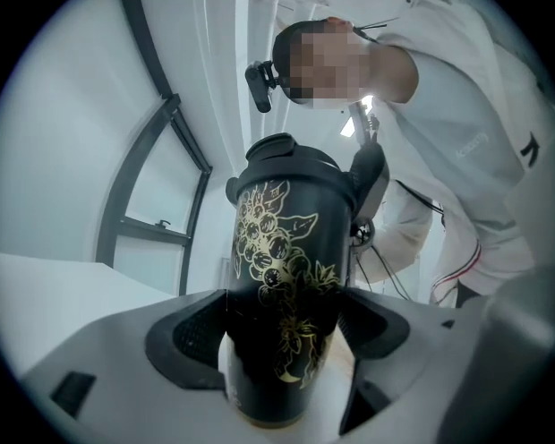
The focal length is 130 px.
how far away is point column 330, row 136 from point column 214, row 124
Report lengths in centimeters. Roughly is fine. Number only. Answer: 235
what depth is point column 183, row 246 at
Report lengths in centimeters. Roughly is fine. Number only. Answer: 129
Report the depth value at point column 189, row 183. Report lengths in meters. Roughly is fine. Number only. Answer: 1.23
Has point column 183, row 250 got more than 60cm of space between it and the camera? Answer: yes
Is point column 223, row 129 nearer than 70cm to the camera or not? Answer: no
